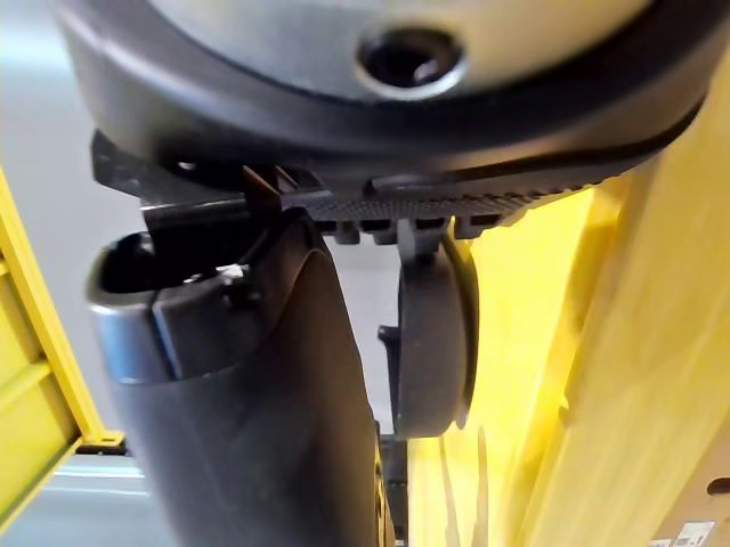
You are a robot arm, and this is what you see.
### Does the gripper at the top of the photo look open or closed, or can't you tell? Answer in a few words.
can't tell

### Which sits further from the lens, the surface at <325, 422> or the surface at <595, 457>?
the surface at <595, 457>

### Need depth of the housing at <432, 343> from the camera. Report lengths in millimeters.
about 150 millimetres

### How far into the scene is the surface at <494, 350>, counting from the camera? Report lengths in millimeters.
about 128 millimetres

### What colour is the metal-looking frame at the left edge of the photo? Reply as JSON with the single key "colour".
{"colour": "yellow"}

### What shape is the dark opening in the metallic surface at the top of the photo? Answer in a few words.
round

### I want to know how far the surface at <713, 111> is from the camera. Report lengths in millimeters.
about 62 millimetres

